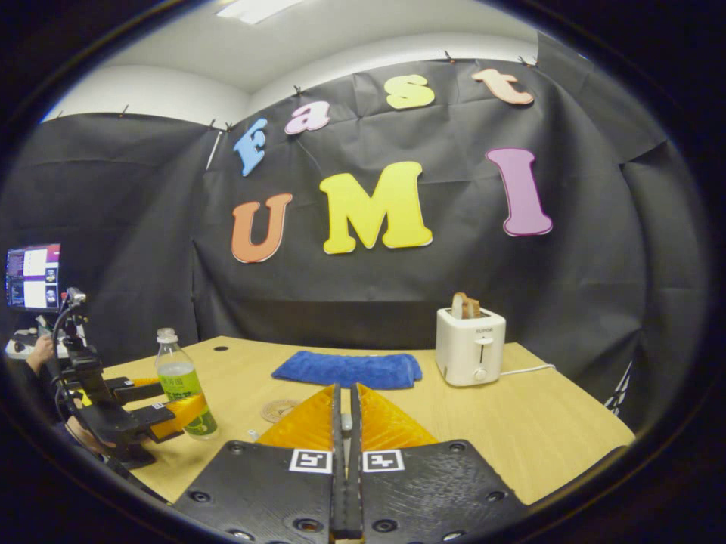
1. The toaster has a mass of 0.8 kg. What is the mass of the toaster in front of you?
The toaster has a mass of 0.8 kg.
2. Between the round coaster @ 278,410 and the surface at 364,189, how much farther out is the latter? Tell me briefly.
The surface at 364,189 sits deeper in the scene than the round coaster @ 278,410, by 0.386 m.
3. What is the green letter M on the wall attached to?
The M is yellow, and it's on a black curtain.
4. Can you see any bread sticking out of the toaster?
Yes, it's sticking out of the top.
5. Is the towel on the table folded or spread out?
Folded.
